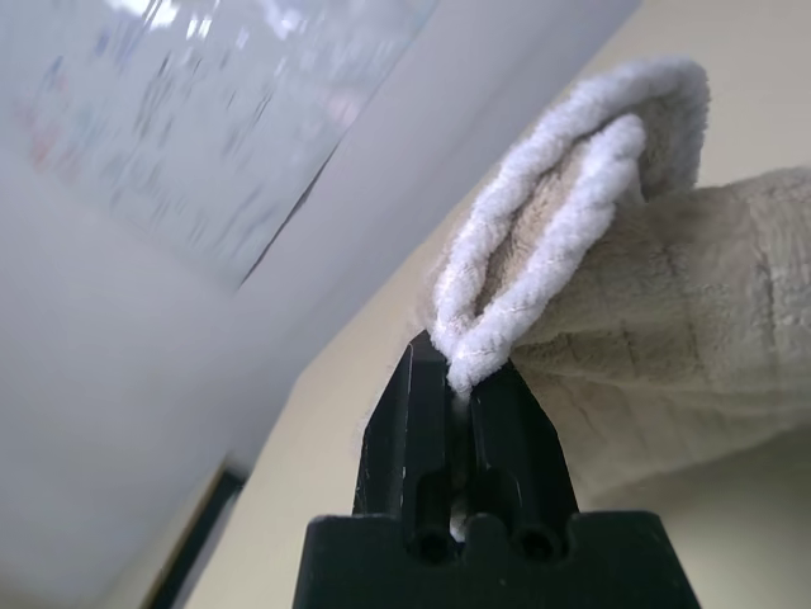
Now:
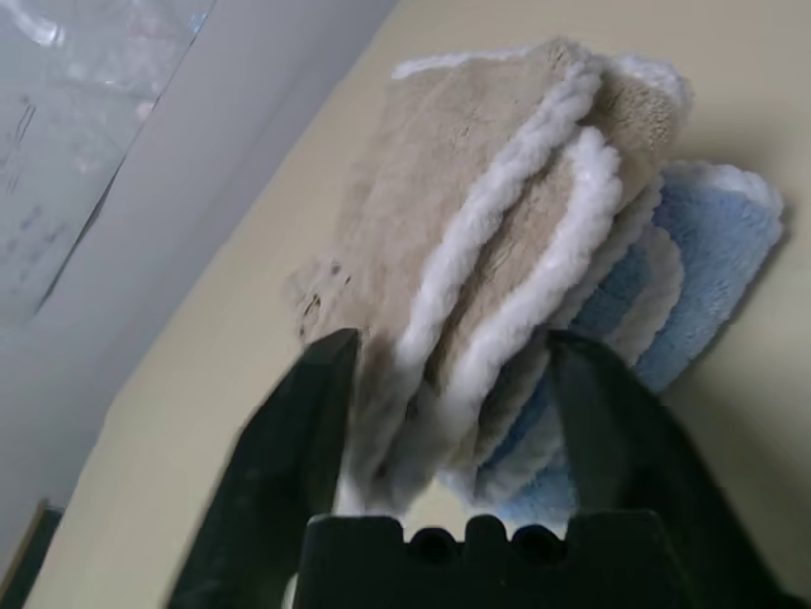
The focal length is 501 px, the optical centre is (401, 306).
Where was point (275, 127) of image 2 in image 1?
[490, 120]
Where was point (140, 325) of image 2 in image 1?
[326, 312]
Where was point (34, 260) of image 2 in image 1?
[247, 238]
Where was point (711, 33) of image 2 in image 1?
out of view
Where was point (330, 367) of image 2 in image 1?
on the gripper
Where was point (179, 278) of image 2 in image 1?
[369, 270]
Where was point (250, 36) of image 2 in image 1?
[478, 21]
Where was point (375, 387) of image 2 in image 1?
moved
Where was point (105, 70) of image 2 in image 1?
[333, 59]
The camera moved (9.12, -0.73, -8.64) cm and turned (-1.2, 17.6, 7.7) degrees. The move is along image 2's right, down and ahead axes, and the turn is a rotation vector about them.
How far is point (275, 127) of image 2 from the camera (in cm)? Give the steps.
Same point in image 1: (490, 120)
Lens distortion: small
With the camera's turn undone = (490, 120) rotated by (1.2, -17.6, -7.7) degrees = (309, 108)
Parallax in x = 309 - 275 = 34 px
Pixels from centre = 309 - 401 = -92 px
Depth = (focal length · move right - pixels from centre · move ahead) / parallax = (501 · 9.12 - (-92) · (-8.64)) / 34 = (4569.12 - 794.88) / 34 = 3774.24 / 34 = 111.0 cm
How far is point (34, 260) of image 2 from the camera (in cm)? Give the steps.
Same point in image 1: (247, 238)
Lens distortion: small
With the camera's turn undone = (247, 238) rotated by (1.2, -17.6, -7.7) degrees = (43, 251)
Parallax in x = 43 - 34 = 9 px, too small to triangulate
Depth ≈ 108.2 cm
